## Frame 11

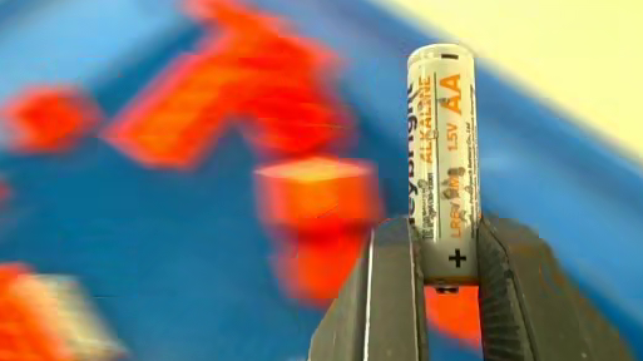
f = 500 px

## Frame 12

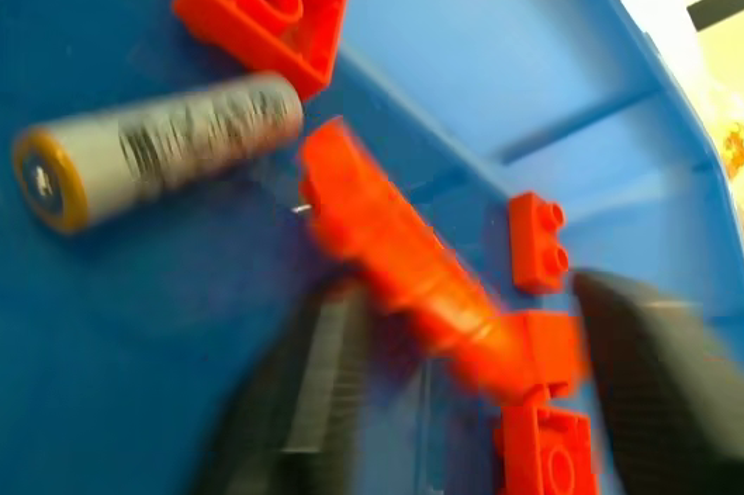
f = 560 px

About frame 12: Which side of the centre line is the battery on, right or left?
Left
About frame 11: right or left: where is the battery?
Right
